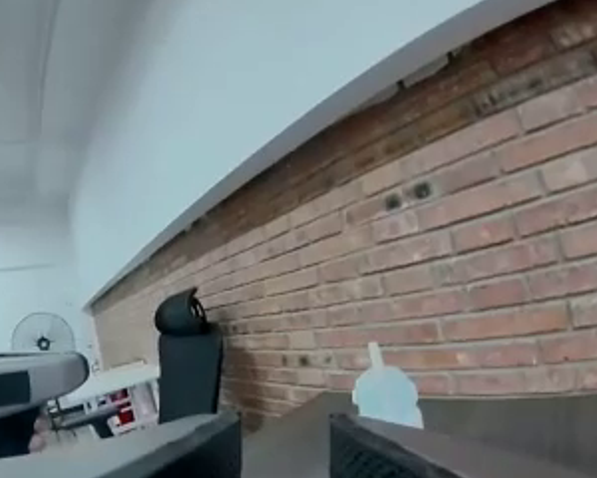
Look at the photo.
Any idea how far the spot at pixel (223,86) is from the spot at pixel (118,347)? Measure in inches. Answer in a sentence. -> I get 108.6 inches.
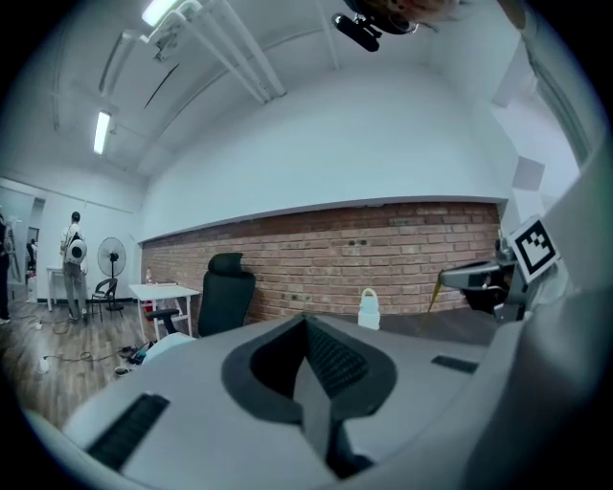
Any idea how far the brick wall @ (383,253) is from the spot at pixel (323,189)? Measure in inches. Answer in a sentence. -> I get 20.8 inches.
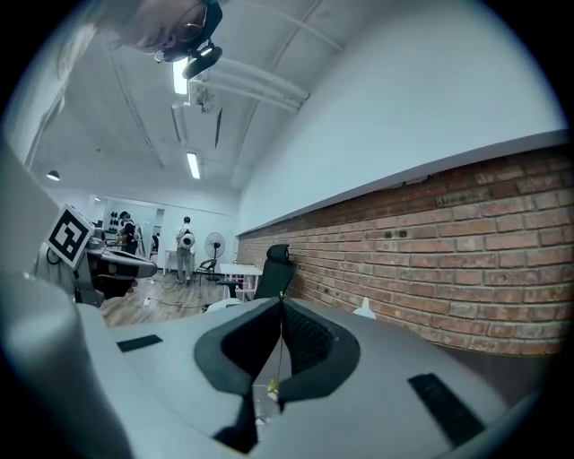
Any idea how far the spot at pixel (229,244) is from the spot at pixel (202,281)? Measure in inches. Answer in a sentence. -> I get 57.1 inches.
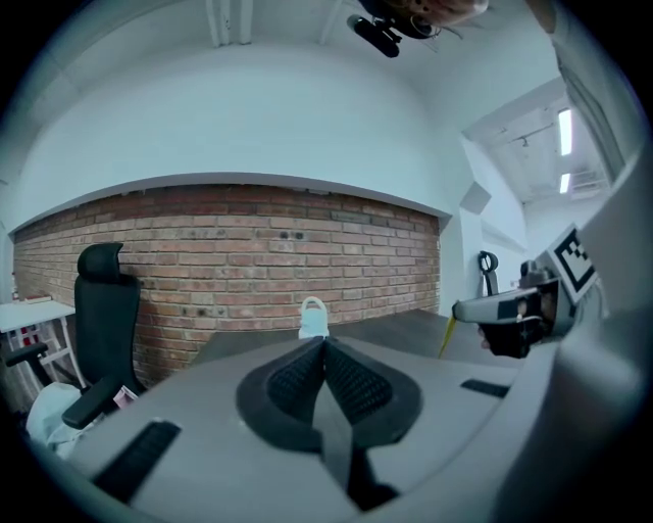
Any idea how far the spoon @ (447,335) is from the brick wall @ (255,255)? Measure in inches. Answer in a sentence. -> I get 27.5 inches.
